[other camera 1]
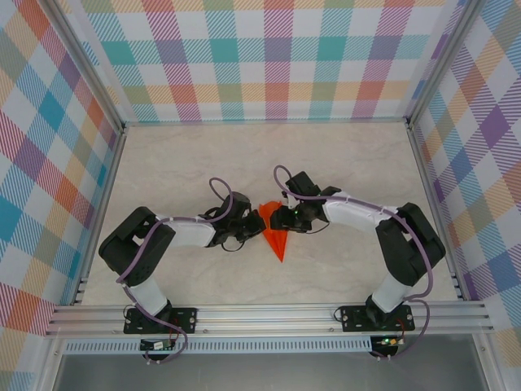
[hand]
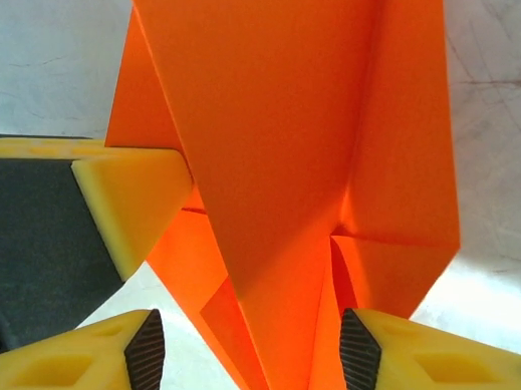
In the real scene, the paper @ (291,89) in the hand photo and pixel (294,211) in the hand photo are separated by 3 cm, point to point.
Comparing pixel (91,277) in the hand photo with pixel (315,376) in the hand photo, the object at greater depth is pixel (315,376) in the hand photo.
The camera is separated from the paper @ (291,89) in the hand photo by 10 cm.
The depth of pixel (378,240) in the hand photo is 11 cm.
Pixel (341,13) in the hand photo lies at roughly 9 cm from the camera.
